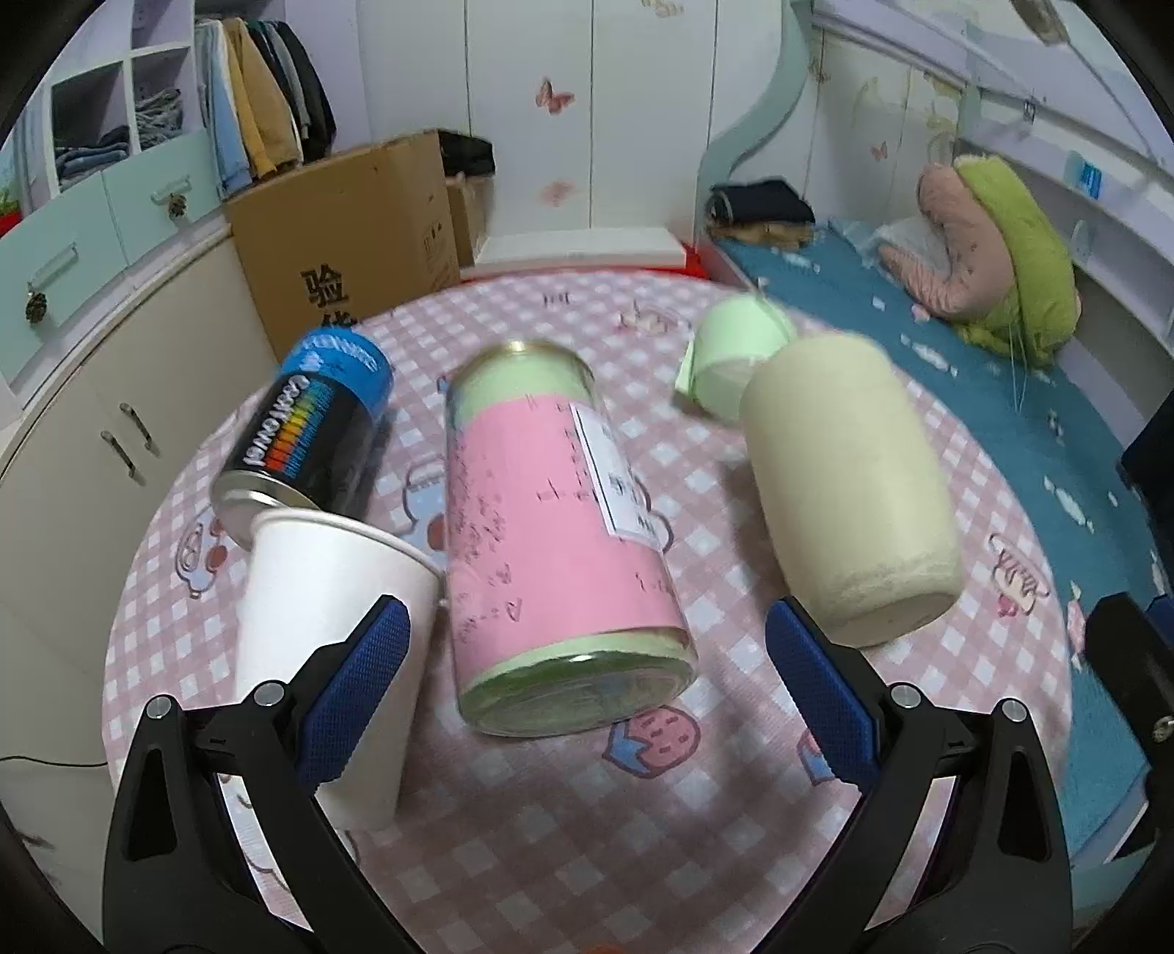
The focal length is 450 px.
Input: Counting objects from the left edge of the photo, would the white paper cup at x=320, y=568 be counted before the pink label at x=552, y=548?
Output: yes
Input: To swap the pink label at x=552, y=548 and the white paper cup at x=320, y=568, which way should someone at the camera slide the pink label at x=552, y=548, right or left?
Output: left
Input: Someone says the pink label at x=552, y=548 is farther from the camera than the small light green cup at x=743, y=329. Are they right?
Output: no
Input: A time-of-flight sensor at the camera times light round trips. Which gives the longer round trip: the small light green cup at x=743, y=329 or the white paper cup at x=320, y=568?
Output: the small light green cup
